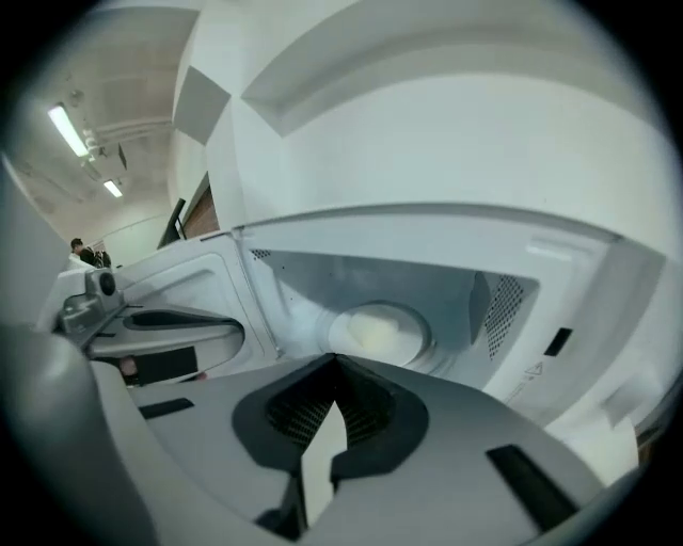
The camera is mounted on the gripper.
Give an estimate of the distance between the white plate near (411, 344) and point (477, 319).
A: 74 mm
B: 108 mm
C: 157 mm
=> B
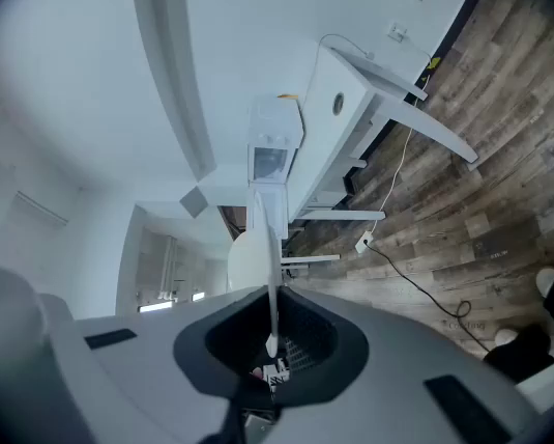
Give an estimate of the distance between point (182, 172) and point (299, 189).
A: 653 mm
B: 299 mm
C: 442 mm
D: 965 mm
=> D
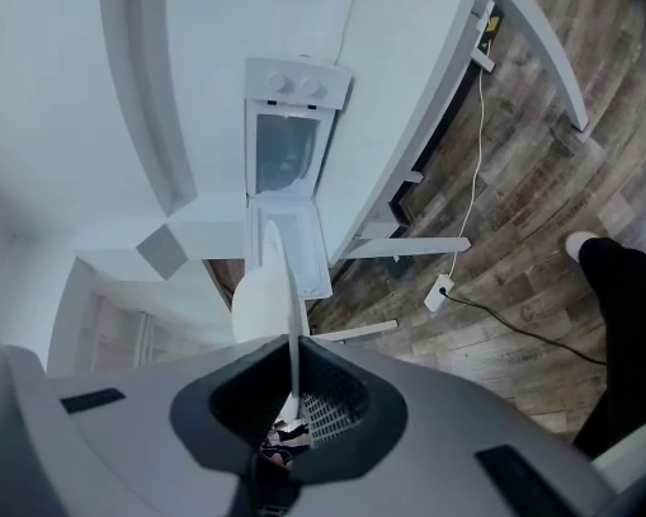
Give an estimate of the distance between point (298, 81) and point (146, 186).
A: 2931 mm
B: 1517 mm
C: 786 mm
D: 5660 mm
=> C
